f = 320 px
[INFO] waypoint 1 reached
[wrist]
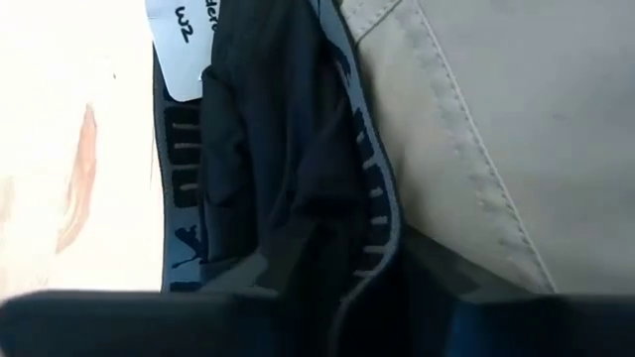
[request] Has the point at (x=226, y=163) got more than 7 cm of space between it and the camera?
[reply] yep
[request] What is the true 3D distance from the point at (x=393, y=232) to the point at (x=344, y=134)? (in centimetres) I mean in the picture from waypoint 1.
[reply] 3.2
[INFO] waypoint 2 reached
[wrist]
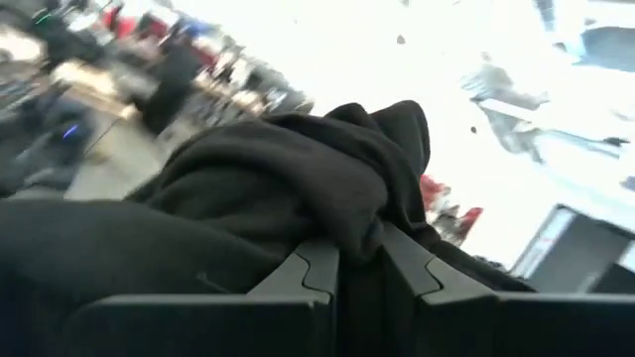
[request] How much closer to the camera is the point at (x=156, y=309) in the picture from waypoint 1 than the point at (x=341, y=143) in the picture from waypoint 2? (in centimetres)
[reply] 8.2
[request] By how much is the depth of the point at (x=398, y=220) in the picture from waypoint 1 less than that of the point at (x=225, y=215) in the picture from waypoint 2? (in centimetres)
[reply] 2.1
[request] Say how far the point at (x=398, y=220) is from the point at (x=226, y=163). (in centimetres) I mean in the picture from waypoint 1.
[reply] 6.7
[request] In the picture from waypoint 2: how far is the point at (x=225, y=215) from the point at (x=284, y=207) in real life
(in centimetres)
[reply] 2.0
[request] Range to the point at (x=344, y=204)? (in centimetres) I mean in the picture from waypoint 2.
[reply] 9.8
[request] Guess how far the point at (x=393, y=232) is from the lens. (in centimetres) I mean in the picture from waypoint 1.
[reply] 8.7
